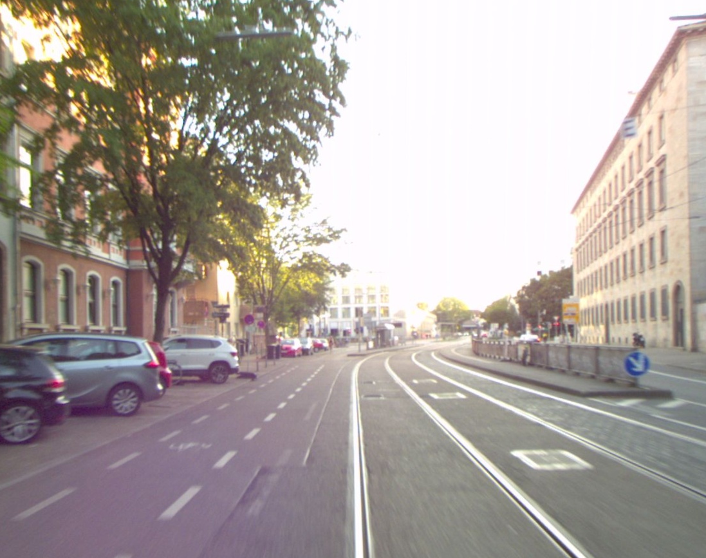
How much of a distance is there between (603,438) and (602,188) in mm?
68462

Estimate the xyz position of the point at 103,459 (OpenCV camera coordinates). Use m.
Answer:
(-3.71, 2.67, 8.09)

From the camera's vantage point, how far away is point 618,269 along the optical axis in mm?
62410

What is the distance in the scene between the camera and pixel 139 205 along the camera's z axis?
16.2m

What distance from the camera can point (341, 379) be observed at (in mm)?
21781

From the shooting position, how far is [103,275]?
23.9m

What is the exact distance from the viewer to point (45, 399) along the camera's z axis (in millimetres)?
8209

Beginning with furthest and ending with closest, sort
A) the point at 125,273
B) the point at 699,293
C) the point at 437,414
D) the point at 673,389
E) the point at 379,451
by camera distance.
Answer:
the point at 699,293 > the point at 125,273 > the point at 673,389 > the point at 437,414 > the point at 379,451

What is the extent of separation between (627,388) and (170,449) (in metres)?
12.1

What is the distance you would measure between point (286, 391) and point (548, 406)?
783 centimetres

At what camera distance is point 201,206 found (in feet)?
45.6

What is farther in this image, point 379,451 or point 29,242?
point 29,242

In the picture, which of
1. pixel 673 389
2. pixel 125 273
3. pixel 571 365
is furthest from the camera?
pixel 125 273

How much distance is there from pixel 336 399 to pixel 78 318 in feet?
39.2

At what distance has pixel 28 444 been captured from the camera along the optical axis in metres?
7.86

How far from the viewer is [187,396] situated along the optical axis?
16.0m

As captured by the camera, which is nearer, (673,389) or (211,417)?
(211,417)

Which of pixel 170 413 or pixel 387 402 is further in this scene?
pixel 387 402

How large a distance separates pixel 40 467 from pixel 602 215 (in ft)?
236

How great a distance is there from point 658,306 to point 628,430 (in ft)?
135

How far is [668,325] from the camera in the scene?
4396 centimetres

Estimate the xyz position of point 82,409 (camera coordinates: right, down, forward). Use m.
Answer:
(-5.23, 2.49, 10.60)

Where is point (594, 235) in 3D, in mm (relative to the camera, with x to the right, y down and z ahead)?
(29446, -4954, 76913)
